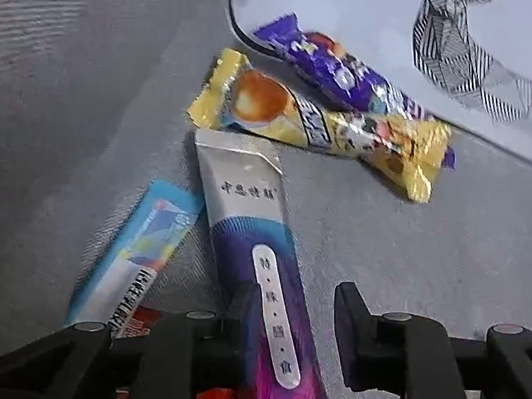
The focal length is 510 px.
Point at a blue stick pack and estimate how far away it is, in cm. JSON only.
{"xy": [141, 248], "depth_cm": 19.5}
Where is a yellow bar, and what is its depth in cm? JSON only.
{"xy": [315, 125], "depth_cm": 23.5}
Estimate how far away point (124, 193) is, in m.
0.20
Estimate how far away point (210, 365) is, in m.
0.10
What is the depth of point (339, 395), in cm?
18.7
